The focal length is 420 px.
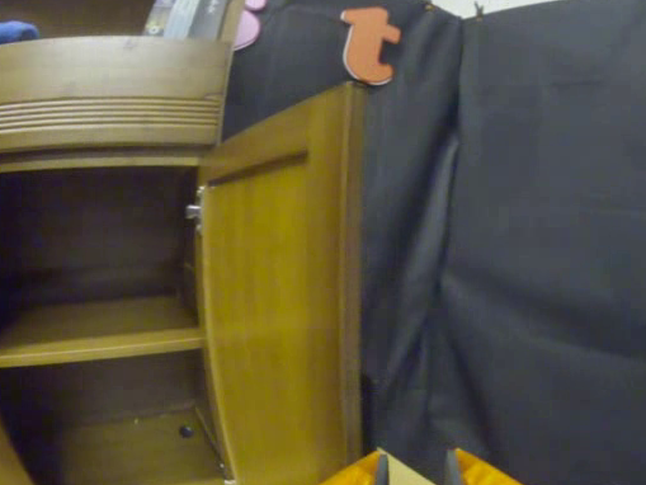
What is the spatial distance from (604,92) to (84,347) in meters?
1.07

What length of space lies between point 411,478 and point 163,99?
71.3 centimetres

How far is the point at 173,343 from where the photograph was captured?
1.299ft

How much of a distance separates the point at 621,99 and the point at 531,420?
87.9 centimetres

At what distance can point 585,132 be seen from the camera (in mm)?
742

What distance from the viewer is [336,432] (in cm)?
19.5

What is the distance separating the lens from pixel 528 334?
2.661 ft

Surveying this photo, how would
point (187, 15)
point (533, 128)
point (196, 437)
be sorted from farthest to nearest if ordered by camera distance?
point (533, 128) > point (196, 437) > point (187, 15)

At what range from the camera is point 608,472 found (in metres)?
0.57

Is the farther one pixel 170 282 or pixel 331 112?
pixel 170 282

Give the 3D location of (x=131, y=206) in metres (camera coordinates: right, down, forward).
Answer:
(-0.335, -0.078, 0.648)

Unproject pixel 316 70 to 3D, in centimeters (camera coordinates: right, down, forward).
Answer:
(-3.5, -47.4, 91.1)

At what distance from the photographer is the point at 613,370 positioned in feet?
2.05

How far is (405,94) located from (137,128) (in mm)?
846

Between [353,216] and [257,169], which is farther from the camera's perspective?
[257,169]

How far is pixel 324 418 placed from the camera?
204mm

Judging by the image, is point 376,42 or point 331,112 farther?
point 376,42

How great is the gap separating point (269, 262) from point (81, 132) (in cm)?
26.2

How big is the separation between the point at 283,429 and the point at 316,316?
11.8cm

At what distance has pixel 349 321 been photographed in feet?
0.61

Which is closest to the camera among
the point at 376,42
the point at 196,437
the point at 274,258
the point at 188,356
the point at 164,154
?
the point at 274,258

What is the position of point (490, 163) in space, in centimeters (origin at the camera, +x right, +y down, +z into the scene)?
(42.0, -24.3, 96.5)

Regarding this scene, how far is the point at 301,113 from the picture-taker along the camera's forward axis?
0.704ft
